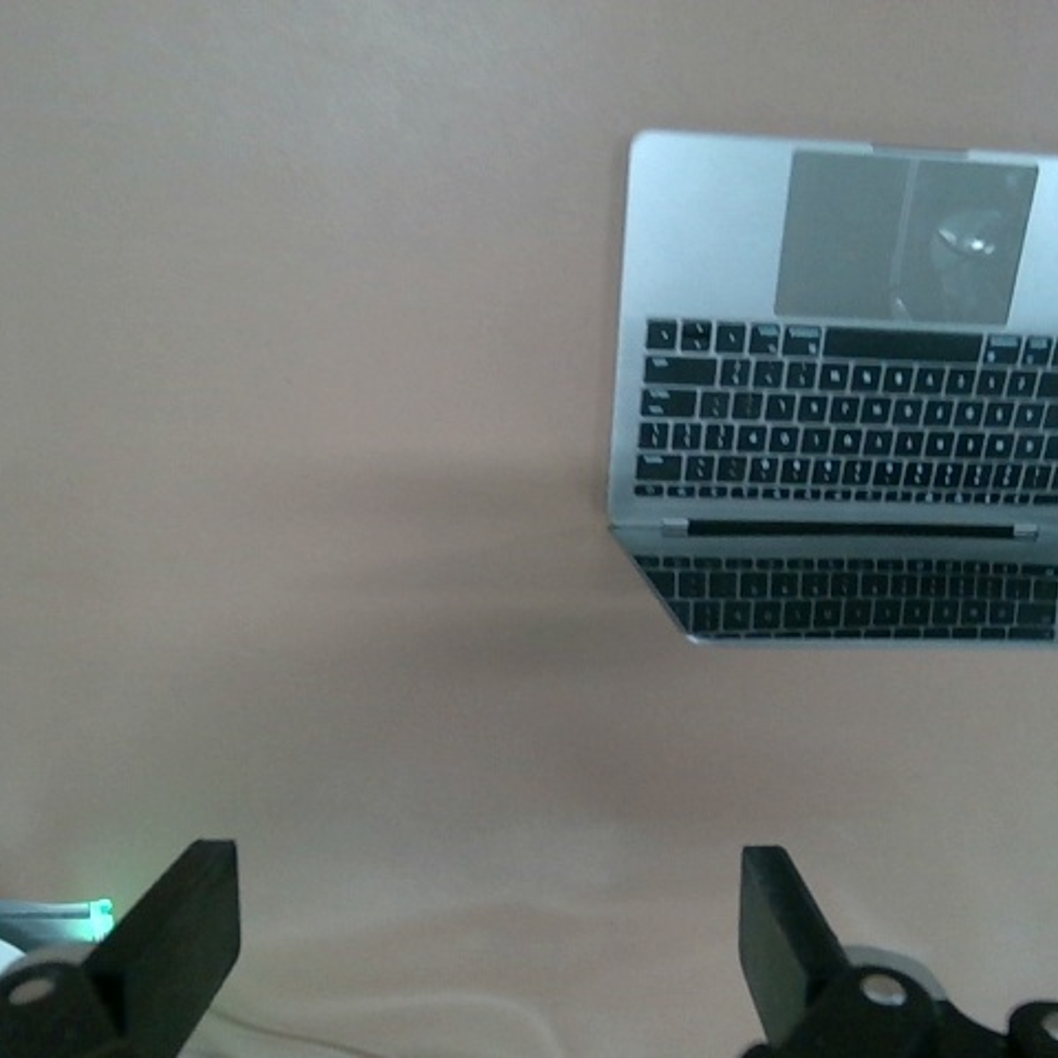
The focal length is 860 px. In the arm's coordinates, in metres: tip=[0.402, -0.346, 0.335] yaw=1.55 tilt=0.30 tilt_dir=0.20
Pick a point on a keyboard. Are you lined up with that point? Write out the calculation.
Keyboard: pixel (763, 408)
Going straight down, the gripper lands at: (483, 427)
Error right in the image ≈ 0.157 m
Error up in the image ≈ 0.005 m
Image right, in the arm's axes = (cos(yaw), sin(yaw)) = (cos(1.55), sin(1.55)) = (0.021, 1.000)
Image up, in the arm's axes = (-sin(yaw), cos(yaw)) = (-1.000, 0.021)
Move = error right × image right + error up × image up = 0.157 × (0.021, 1.000) + 0.005 × (-1.000, 0.021) = (-0.002, 0.157) m
Target = tip + move = (0.402, -0.346) + (-0.002, 0.157) = (0.400, -0.189) m
Distance to move = √((-0.002)² + 0.157²) = 0.157 m
Lined up (within 0.02 m)? 0.157 ≥ 0.02, so no
